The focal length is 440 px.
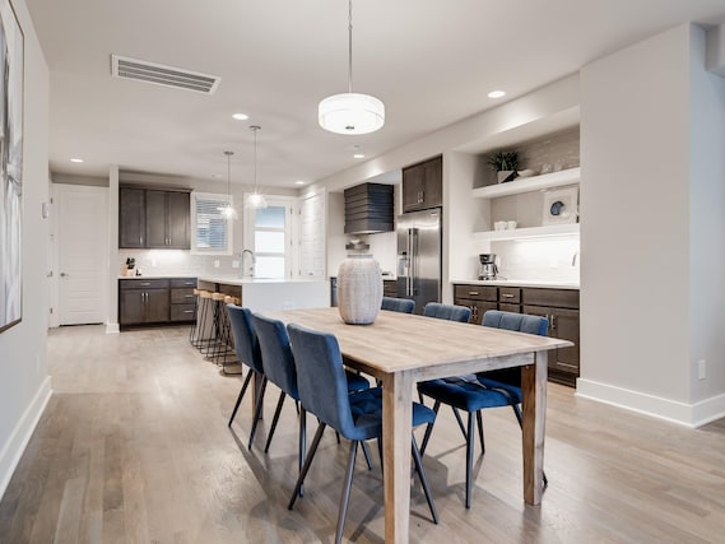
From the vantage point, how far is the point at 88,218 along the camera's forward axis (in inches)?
313

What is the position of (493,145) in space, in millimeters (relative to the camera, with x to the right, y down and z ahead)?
(1462, -1404, 4943)

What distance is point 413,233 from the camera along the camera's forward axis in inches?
224

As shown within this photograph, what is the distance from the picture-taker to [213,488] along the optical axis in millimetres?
2158

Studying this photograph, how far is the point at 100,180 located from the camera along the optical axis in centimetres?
810

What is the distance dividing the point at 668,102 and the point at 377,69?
2.14 m

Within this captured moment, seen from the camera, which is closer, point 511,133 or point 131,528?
point 131,528

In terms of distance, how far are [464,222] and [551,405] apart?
95.7 inches

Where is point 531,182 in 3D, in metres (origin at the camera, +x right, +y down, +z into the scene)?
(1.73, -0.91, 4.54)

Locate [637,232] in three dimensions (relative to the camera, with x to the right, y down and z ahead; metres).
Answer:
(2.03, -0.29, 3.27)

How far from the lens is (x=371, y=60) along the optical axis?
348 cm

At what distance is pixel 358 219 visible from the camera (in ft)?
24.3

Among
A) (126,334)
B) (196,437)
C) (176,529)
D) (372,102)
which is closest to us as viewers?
(176,529)

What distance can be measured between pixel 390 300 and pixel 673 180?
7.07 feet

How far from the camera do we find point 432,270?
5352 mm

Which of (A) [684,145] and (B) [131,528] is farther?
(A) [684,145]

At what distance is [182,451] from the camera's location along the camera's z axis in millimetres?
2593

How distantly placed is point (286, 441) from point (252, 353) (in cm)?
60

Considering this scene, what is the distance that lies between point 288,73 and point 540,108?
227cm

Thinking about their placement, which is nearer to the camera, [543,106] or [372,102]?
[372,102]

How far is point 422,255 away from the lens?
554 cm

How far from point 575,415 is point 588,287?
1057mm

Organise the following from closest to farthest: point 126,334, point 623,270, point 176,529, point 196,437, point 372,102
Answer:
point 176,529, point 372,102, point 196,437, point 623,270, point 126,334
